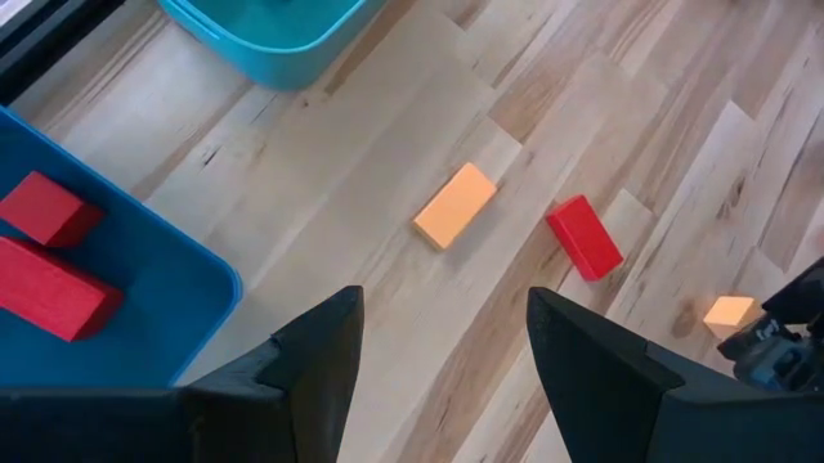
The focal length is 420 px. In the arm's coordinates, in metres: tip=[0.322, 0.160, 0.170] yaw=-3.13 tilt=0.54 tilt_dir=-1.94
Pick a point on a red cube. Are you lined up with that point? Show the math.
Red cube: at (58, 297)
Spot straight below the gripper: (374, 302)
Gap right in the image ≈ -0.170 m
Gap up in the image ≈ 0.004 m
Image right, in the arm's axes = (cos(yaw), sin(yaw)) = (cos(-3.13), sin(-3.13)) = (-1.000, -0.012)
Image up, in the arm's axes = (-sin(yaw), cos(yaw)) = (0.012, -1.000)
Move = gap right * image right + gap up * image up = -0.170 * (-1.000, -0.012) + 0.004 * (0.012, -1.000) = (0.170, -0.002) m
Target = tip + move = (0.322, 0.160) + (0.170, -0.002) = (0.492, 0.158) m
Distance to move = sqrt(0.170^2 + (-0.002)^2) = 0.170 m
Lined up (within 0.02 m)? 0.170 >= 0.02, so no
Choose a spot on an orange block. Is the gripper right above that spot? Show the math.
Orange block: at (453, 207)
Spot straight below the gripper: (374, 302)
Gap right in the image ≈ 0.053 m
Gap up in the image ≈ 0.064 m
Image right, in the arm's axes = (cos(yaw), sin(yaw)) = (cos(-3.13), sin(-3.13)) = (-1.000, -0.012)
Image up, in the arm's axes = (-sin(yaw), cos(yaw)) = (0.012, -1.000)
Move = gap right * image right + gap up * image up = 0.053 * (-1.000, -0.012) + 0.064 * (0.012, -1.000) = (-0.052, -0.065) m
Target = tip + move = (0.322, 0.160) + (-0.052, -0.065) = (0.270, 0.095) m
Distance to move = sqrt((-0.052)^2 + (-0.065)^2) = 0.083 m
Lined up (within 0.02 m)? 0.083 >= 0.02, so no
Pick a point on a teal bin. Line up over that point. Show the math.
Teal bin: at (281, 37)
Spot straight below the gripper: (374, 302)
Gap right in the image ≈ -0.068 m
Gap up in the image ≈ 0.182 m
Image right, in the arm's axes = (cos(yaw), sin(yaw)) = (cos(-3.13), sin(-3.13)) = (-1.000, -0.012)
Image up, in the arm's axes = (-sin(yaw), cos(yaw)) = (0.012, -1.000)
Move = gap right * image right + gap up * image up = -0.068 * (-1.000, -0.012) + 0.182 * (0.012, -1.000) = (0.070, -0.181) m
Target = tip + move = (0.322, 0.160) + (0.070, -0.181) = (0.392, -0.021) m
Distance to move = sqrt(0.070^2 + (-0.181)^2) = 0.194 m
Lined up to begin with (within 0.02 m)? 0.194 >= 0.02, so no
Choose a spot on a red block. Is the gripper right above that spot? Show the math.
Red block: at (590, 248)
Spot straight below the gripper: (374, 302)
Gap right in the image ≈ 0.158 m
Gap up in the image ≈ 0.038 m
Image right, in the arm's axes = (cos(yaw), sin(yaw)) = (cos(-3.13), sin(-3.13)) = (-1.000, -0.012)
Image up, in the arm's axes = (-sin(yaw), cos(yaw)) = (0.012, -1.000)
Move = gap right * image right + gap up * image up = 0.158 * (-1.000, -0.012) + 0.038 * (0.012, -1.000) = (-0.158, -0.040) m
Target = tip + move = (0.322, 0.160) + (-0.158, -0.040) = (0.164, 0.120) m
Distance to move = sqrt((-0.158)^2 + (-0.040)^2) = 0.163 m
Lined up (within 0.02 m)? 0.163 >= 0.02, so no
